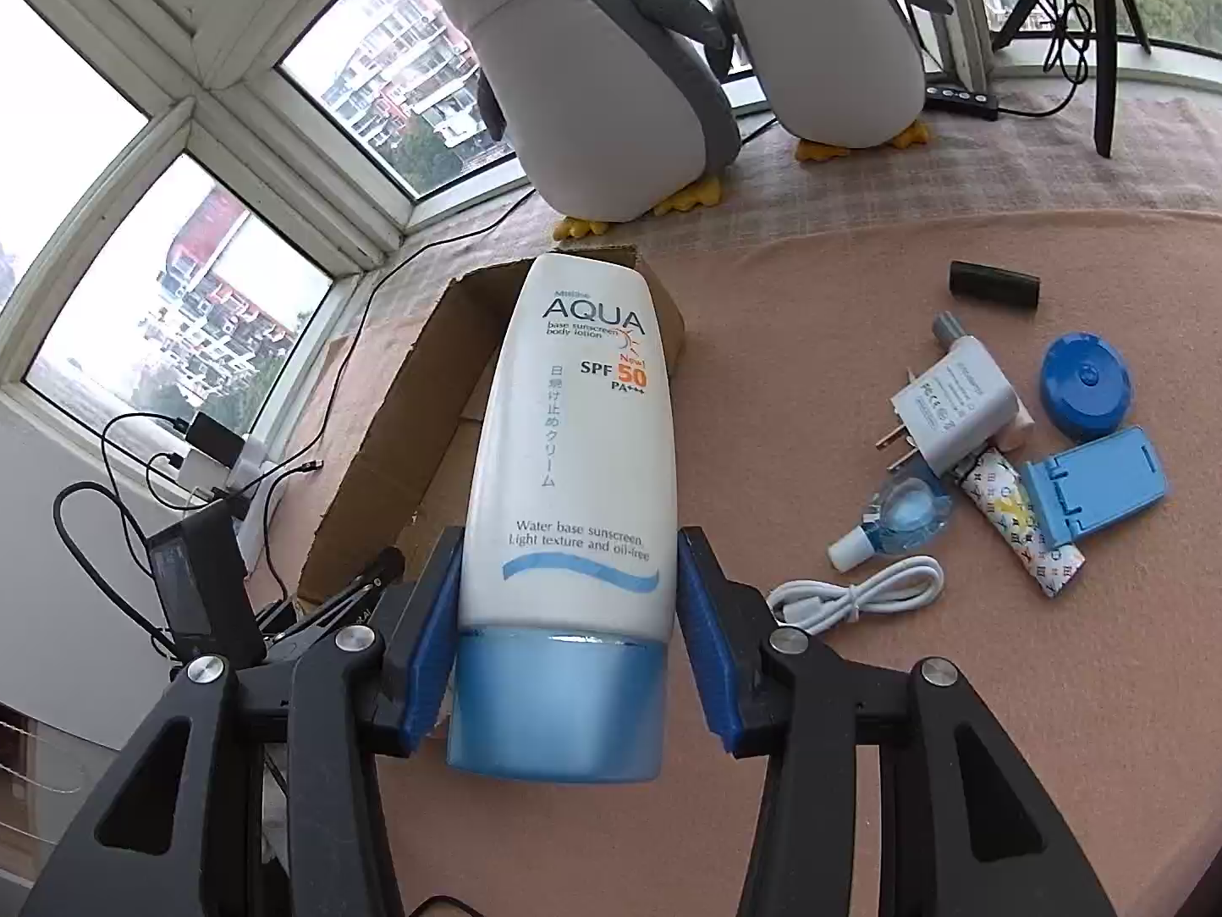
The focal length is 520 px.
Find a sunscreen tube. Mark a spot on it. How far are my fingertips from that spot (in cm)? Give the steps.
Where the fingertips would meet: pixel (575, 548), depth ≈ 12.9 cm
Sunscreen tube: pixel (573, 461), depth ≈ 10.8 cm
Ahead = object depth − fingertip depth = 10.8 − 12.9 = -2.1 cm
Right of the fingertips ≈ -0.1 cm
Down from the fingertips ≈ -2.5 cm
Total distance = √(ahead² + right² + down²) = √((-2.1)² + (-0.1)² + (-2.5)²) = 3.3 cm
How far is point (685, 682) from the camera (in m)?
0.202
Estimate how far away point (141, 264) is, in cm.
46.7
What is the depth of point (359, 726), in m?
0.061
